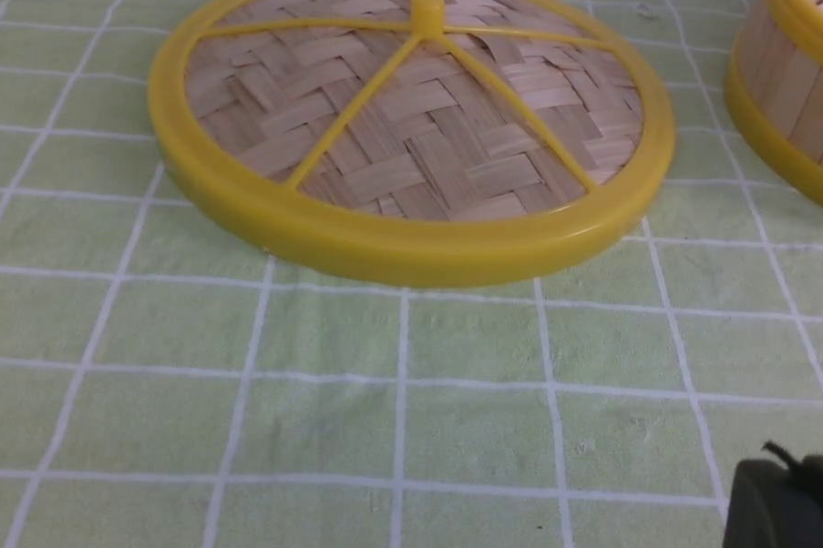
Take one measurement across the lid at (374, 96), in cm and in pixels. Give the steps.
Physical size ≈ 18.8 cm
Endpoints: (186, 92), (639, 102)
Size in the image = sqrt((639 - 186)^2 + (102 - 92)^2) = 453 px
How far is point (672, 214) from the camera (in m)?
0.340
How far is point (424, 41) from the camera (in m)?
0.333
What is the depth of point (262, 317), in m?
0.275
